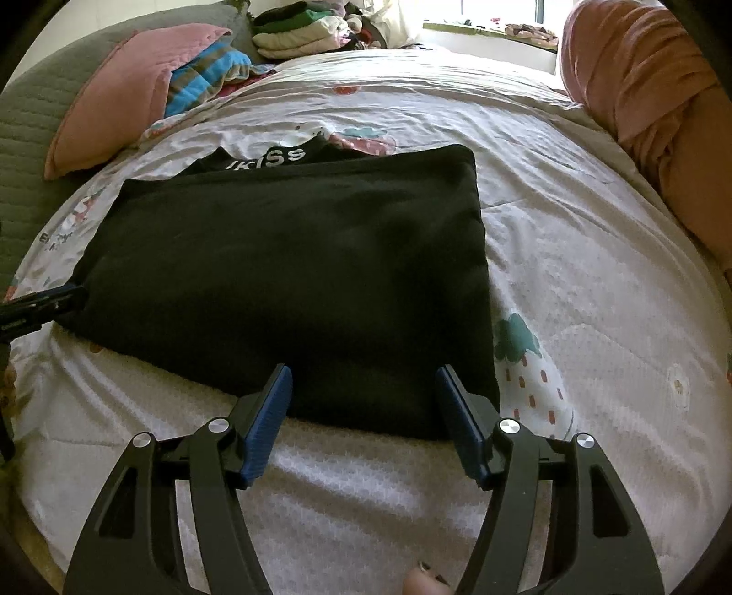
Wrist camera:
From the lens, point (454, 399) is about 9cm away.
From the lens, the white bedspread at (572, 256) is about 16cm away.
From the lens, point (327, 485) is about 10cm away.
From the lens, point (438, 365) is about 12cm away.
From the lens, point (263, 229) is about 17cm away.
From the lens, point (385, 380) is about 12cm away.
